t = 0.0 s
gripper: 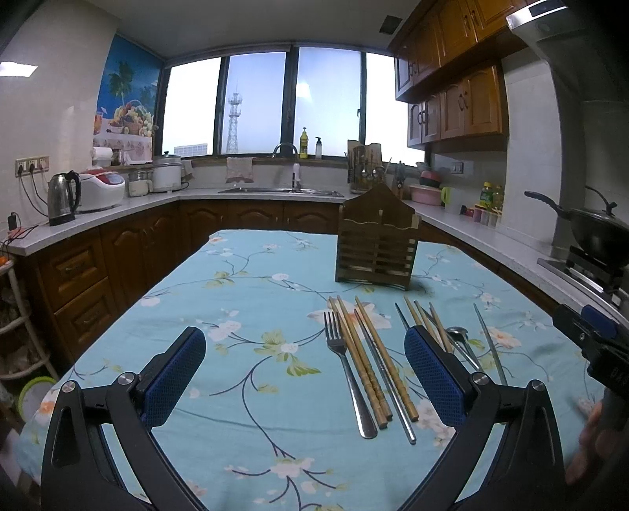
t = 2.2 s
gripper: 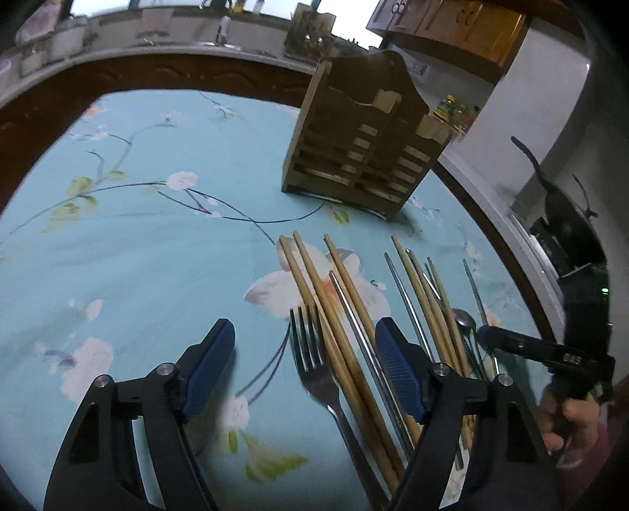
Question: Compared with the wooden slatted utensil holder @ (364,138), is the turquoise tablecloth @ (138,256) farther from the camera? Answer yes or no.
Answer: No

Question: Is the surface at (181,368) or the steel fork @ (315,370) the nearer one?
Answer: surface at (181,368)

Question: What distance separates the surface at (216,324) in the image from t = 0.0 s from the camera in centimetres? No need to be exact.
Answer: 30

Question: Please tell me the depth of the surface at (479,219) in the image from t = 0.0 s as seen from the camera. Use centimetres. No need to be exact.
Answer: 103

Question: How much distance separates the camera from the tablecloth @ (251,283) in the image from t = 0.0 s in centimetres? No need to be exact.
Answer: 42

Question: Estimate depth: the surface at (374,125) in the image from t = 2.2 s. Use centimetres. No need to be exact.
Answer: 19

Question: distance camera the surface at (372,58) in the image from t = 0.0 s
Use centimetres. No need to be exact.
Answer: 166

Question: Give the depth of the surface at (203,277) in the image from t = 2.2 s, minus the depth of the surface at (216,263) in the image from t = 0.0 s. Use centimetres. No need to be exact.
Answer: -34

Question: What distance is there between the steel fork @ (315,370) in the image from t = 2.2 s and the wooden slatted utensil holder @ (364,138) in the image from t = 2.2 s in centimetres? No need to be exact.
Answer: 20

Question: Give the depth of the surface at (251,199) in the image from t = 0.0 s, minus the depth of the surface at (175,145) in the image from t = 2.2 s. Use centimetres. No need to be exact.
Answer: 119

